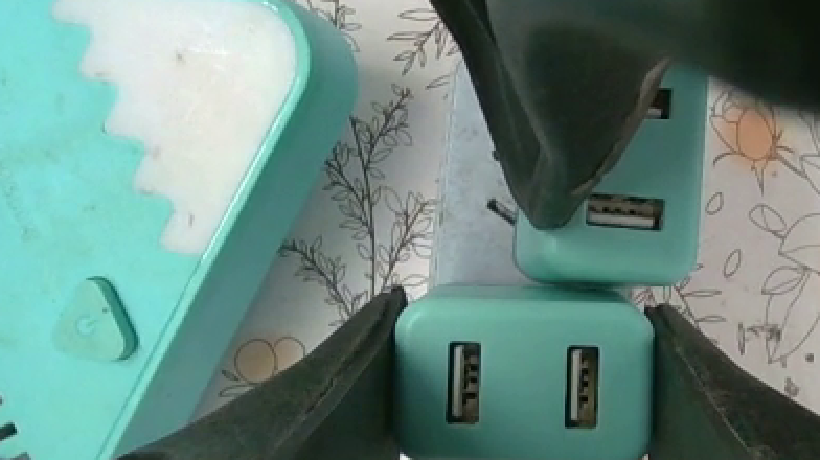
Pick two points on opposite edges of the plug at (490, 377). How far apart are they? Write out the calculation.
Real span: about 3.9 cm
Edge pixels: (396, 377), (651, 377)
Apparent span = 651 - 396 = 255 px
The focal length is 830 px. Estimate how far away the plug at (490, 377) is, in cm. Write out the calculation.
Depth = focal length * real span / apparent span = 830 * 3.9 / 255 = 12.7 cm
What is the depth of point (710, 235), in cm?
20.8
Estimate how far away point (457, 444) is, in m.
0.12
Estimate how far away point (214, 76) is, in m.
0.15
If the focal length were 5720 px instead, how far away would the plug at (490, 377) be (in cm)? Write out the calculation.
Depth = focal length * real span / apparent span = 5720 * 3.9 / 255 = 87.5 cm
